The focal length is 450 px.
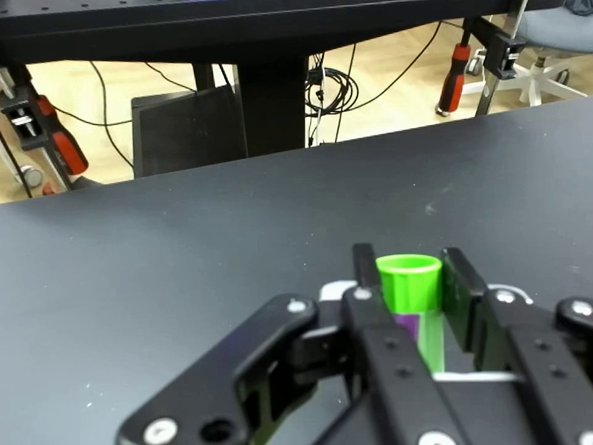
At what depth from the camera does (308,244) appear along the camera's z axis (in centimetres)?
38.3

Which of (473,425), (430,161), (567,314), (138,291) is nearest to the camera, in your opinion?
(473,425)

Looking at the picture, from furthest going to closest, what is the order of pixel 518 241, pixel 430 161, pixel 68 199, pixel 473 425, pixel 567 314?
pixel 430 161, pixel 68 199, pixel 518 241, pixel 567 314, pixel 473 425

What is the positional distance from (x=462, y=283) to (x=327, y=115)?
5.253 feet

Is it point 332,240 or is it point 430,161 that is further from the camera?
point 430,161

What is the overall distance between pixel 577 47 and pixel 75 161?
4.948 ft

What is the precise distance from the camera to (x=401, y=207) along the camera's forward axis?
1.347 ft

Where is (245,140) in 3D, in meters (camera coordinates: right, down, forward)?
(-0.063, -0.103, 0.574)

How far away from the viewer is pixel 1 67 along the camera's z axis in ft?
1.242

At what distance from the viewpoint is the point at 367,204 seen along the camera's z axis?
0.415m

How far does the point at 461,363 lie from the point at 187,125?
85.3 cm

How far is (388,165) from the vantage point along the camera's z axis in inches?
17.78

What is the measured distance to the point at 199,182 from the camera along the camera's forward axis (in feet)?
1.427

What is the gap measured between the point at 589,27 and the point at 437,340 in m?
1.613

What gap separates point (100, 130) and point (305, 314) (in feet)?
5.978

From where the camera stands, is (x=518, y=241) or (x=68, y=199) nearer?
(x=518, y=241)

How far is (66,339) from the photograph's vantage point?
32.7 centimetres

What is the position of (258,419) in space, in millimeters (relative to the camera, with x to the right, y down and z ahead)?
(-8, 43, 100)

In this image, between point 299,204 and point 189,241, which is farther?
point 299,204

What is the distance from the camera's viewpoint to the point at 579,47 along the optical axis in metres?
1.373

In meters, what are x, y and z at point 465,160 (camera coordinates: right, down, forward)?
(0.175, -0.064, 0.458)

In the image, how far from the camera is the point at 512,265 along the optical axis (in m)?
0.364

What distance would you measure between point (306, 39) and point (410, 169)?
172 mm
